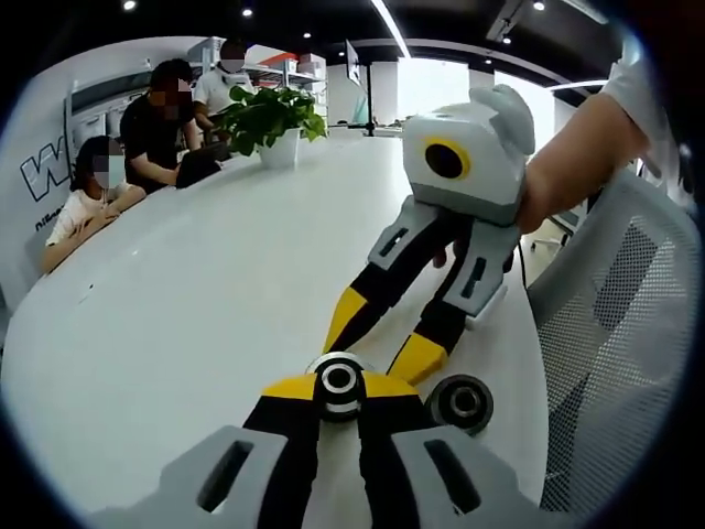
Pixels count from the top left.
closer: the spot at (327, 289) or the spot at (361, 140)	the spot at (327, 289)
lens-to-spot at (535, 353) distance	14.3 centimeters
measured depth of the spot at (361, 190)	45.3 centimeters
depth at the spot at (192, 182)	66.9 centimeters
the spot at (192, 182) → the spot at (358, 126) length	150.8 centimeters
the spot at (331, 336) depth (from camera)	14.7 centimeters
